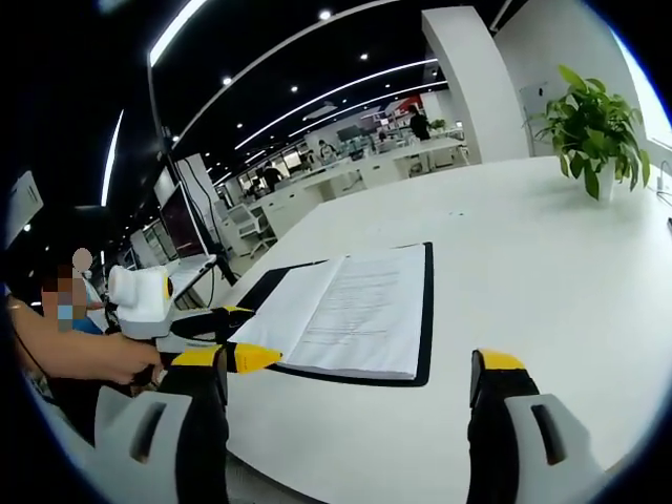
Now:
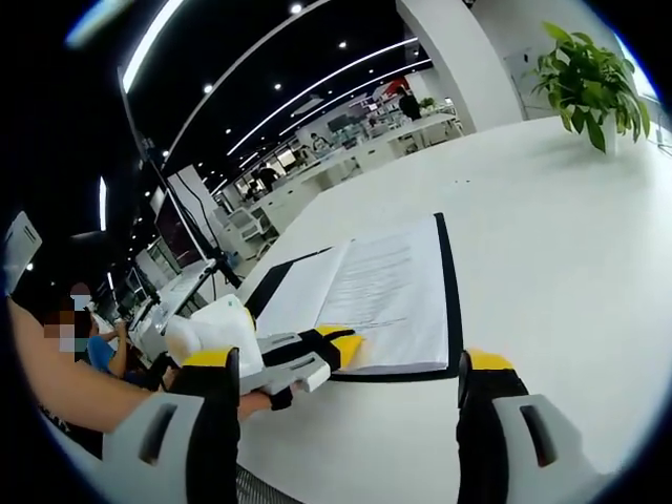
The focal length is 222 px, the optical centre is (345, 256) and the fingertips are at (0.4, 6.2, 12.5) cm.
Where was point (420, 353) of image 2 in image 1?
[393, 363]
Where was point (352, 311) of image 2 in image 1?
[339, 319]
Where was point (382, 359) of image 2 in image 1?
[360, 364]
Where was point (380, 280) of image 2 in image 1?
[368, 296]
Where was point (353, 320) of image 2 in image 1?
[339, 327]
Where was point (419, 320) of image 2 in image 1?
[396, 335]
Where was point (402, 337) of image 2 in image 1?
[380, 347]
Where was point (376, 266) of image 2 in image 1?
[366, 283]
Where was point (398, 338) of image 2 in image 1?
[376, 347]
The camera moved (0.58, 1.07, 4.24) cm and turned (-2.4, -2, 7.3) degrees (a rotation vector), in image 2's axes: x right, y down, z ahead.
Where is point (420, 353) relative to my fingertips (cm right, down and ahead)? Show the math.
Same point in image 1: (393, 363)
Lens distortion: too large to triangulate
Depth by eye ≈ 19.2 cm
Right of the camera ≈ 7.3 cm
Down from the camera ≈ 9.4 cm
Offset = (right, down, depth) - fingertips = (7.3, 9.4, 19.2) - (0.4, 6.2, 12.5) = (6.9, 3.2, 6.7) cm
Between the fingers? no
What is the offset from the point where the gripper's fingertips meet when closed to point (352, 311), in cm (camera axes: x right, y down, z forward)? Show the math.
Same point in image 1: (339, 319)
Lens distortion: small
Without the rotation = (339, 319) rotated by (2.4, 2, -7.3) degrees = (354, 309)
Parallax in x = 354 - 352 = 2 px, too small to triangulate
Depth by eye ≈ 29.7 cm
Right of the camera = (x - centre x) · depth / focal length = (352 - 345) · 29.7 / 222 = 0.9 cm
Down from the camera = (y - centre y) · depth / focal length = (311 - 256) · 29.7 / 222 = 7.4 cm
Offset = (right, down, depth) - fingertips = (0.9, 7.4, 29.7) - (0.4, 6.2, 12.5) = (0.5, 1.2, 17.2) cm
Between the fingers? no
